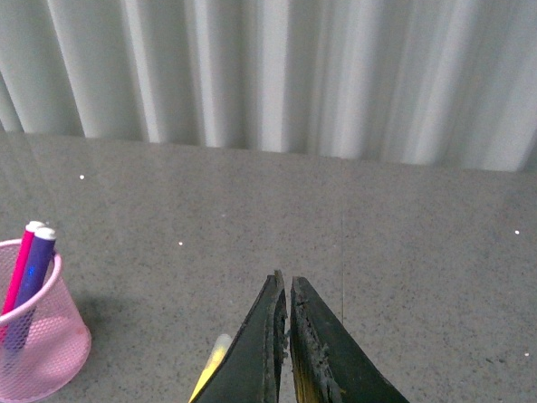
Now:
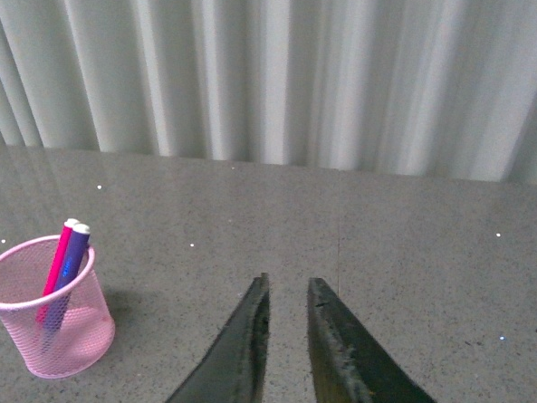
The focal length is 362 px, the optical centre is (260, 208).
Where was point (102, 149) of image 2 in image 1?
[87, 135]
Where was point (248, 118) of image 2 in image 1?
[244, 101]
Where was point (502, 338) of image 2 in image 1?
[527, 354]
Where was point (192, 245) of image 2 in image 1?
[181, 244]
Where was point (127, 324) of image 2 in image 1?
[105, 337]
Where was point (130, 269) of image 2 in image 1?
[112, 271]
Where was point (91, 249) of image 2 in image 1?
[57, 256]
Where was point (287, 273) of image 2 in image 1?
[285, 277]
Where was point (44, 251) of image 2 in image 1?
[5, 258]
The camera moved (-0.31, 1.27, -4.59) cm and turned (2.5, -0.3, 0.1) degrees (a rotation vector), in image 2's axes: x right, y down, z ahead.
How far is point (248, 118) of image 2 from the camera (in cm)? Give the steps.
In image 1: (244, 101)
Lens distortion: small
Corrected for the turn = (244, 101) rotated by (-2.5, 0.3, -0.1) degrees = (246, 118)
Parallax in x = 246 - 248 = -2 px, too small to triangulate
Depth ~ 69.5 cm
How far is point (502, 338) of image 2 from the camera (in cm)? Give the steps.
In image 1: (527, 354)
Lens distortion: small
Corrected for the turn = (527, 354) rotated by (-2.5, 0.3, -0.1) degrees = (535, 373)
Parallax in y = 373 - 338 = 35 px
Pixels from centre = 373 - 208 = 165 px
Depth = (focal length * move down - pixels from centre * move ahead) / parallax = (362 * 1.27 - 165 * (-4.59)) / 35 = (459.74 - (-757.35)) / 35 = 1217.09 / 35 = 34.8 cm
